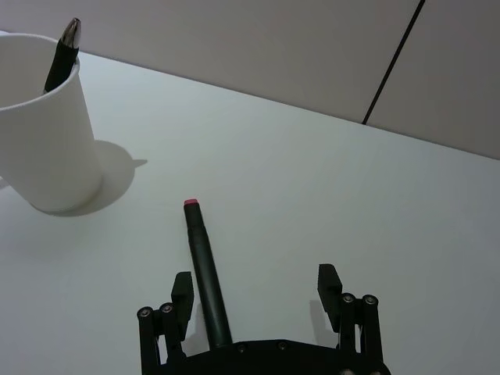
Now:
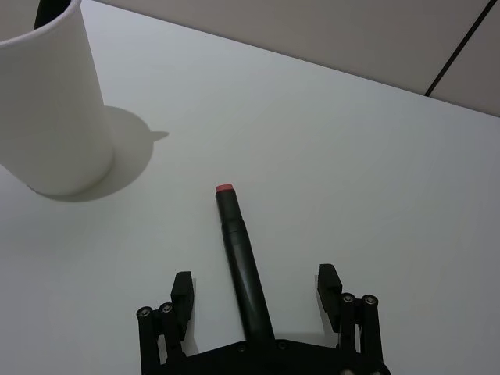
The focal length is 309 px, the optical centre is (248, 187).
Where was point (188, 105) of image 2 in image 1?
[165, 137]
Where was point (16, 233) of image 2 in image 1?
[20, 243]
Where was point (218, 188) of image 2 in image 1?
[185, 202]
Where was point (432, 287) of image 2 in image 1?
[362, 277]
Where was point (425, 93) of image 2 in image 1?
[362, 122]
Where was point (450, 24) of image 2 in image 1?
[371, 69]
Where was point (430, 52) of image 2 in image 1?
[360, 90]
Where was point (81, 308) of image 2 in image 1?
[73, 300]
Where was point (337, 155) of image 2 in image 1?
[288, 174]
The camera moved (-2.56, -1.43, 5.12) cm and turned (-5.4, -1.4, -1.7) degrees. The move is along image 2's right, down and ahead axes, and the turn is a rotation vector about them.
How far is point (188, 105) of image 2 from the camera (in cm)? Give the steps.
In image 1: (165, 137)
Lens distortion: small
Without the rotation = (165, 137) rotated by (5.4, 1.4, 1.7) degrees = (173, 105)
Shift in x = 173 − 188 = -15 px
Pixels from centre = 173 − 248 = -75 px
Depth = (focal length × move right − pixels from centre × move ahead) ÷ shift = (309 × (-2.56) − (-75) × 5.12) ÷ (-15) = (-791.04 − (-384)) ÷ (-15) = -407.04 ÷ (-15) = 27.1 cm
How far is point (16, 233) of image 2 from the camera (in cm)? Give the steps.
In image 1: (20, 243)
Lens distortion: small
Without the rotation = (20, 243) rotated by (5.4, 1.4, 1.7) degrees = (33, 206)
Shift in y = 206 − 233 = -27 px
Pixels from centre = 206 − 187 = 19 px
Depth = (focal length × move down − pixels from centre × move ahead) ÷ shift = (309 × (-1.43) − 19 × 5.12) ÷ (-27) = (-441.87 − 97.28) ÷ (-27) = -539.15 ÷ (-27) = 20.0 cm
